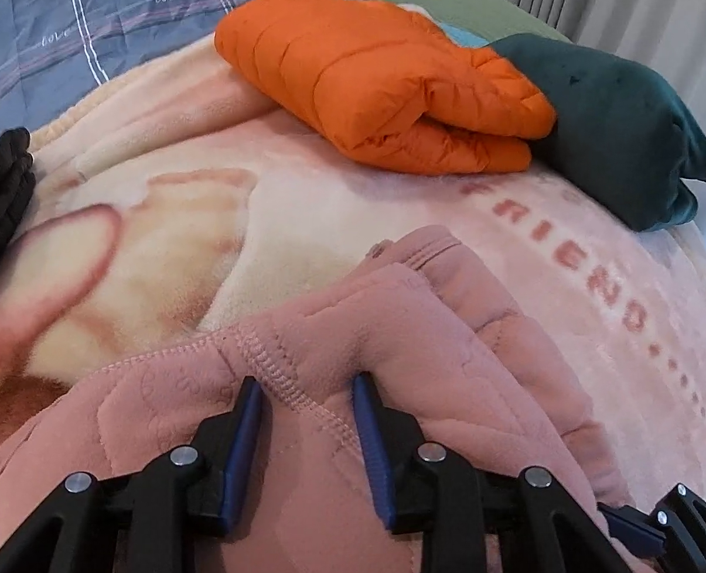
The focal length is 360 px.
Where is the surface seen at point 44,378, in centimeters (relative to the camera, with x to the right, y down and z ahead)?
(-15.6, 4.7, 12.9)

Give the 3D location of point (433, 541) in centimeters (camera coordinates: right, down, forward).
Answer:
(1.7, 4.6, 5.3)

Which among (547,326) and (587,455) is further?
(547,326)

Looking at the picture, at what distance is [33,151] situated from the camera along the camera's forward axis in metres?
0.30

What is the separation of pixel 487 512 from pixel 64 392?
0.599 feet

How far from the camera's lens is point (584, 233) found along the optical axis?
24.0cm

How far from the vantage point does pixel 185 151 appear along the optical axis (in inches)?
11.04

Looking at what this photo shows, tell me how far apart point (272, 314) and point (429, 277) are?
65 mm

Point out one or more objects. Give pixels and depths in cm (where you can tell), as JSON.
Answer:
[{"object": "pink quilted fleece garment", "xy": [458, 345], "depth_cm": 11.8}, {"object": "folded orange puffer jacket", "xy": [388, 87], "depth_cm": 19.1}, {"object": "dark teal folded garment", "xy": [622, 122]}, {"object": "blue checked quilt", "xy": [77, 17]}]

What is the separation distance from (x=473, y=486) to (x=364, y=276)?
8.9 cm

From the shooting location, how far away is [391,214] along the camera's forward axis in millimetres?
223

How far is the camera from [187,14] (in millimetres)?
520

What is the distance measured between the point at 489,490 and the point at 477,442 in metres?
0.02

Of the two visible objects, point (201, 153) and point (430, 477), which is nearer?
point (430, 477)

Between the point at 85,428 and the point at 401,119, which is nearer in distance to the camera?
the point at 85,428

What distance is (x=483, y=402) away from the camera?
0.10m

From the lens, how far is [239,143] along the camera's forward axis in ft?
0.94

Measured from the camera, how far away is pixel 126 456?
8.8 cm
